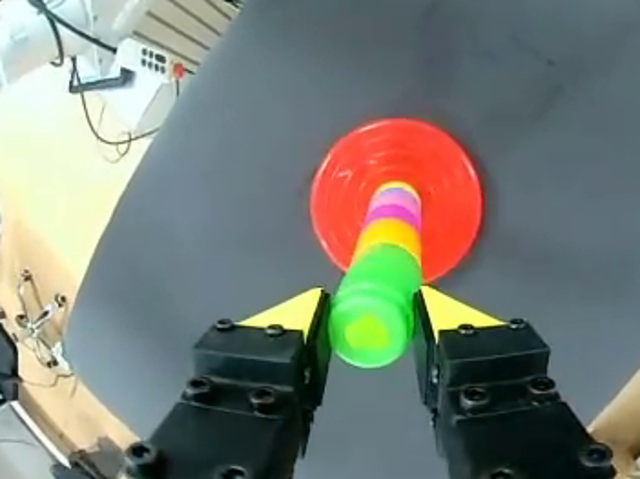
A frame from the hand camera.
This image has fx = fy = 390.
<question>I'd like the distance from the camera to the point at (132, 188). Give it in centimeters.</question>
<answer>About 47.0cm.</answer>
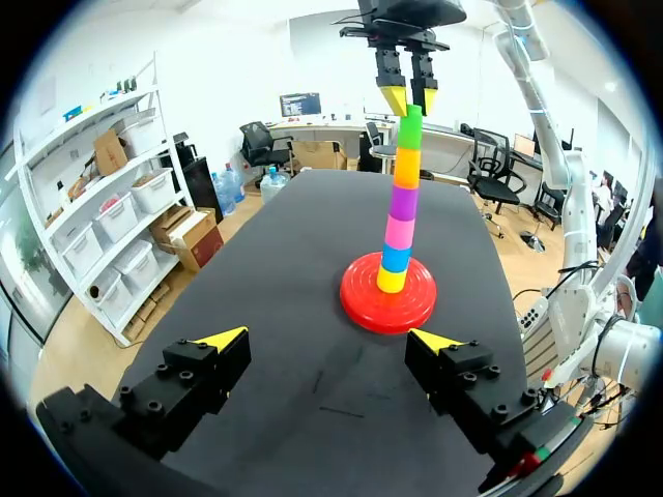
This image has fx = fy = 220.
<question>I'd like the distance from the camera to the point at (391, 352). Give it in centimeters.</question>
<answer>About 30.2cm.</answer>
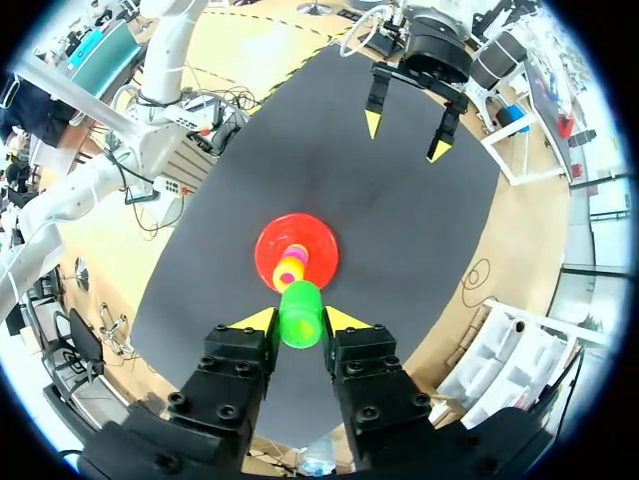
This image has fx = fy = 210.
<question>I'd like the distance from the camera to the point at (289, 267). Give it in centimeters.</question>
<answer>About 19.3cm.</answer>
